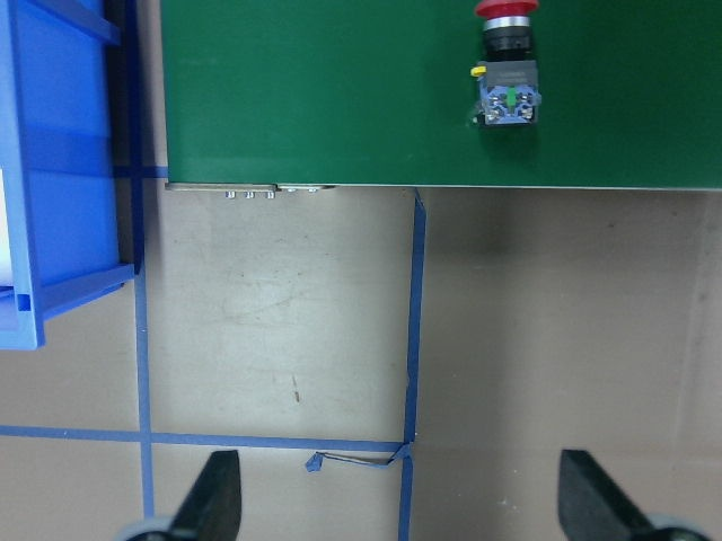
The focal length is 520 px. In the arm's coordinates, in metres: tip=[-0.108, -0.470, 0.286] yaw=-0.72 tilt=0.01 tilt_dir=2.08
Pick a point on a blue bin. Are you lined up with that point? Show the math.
Blue bin: at (56, 166)
Where the gripper would land: (384, 301)
Offset right in the image ≈ -0.222 m
Offset up in the image ≈ 0.112 m
Image right, in the arm's axes = (cos(yaw), sin(yaw)) = (cos(-0.72), sin(-0.72)) = (0.752, -0.659)
Image up, in the arm's axes = (-sin(yaw), cos(yaw)) = (0.659, 0.752)
Move = offset right · image right + offset up · image up = -0.222 · (0.752, -0.659) + 0.112 · (0.659, 0.752) = (-0.093, 0.231) m
Target = tip + move = (-0.108, -0.470) + (-0.093, 0.231) = (-0.201, -0.239) m
Length of the move = √((-0.093)² + 0.231²) = 0.249 m
Lined up (within 0.02 m)? 0.249 ≥ 0.02, so no
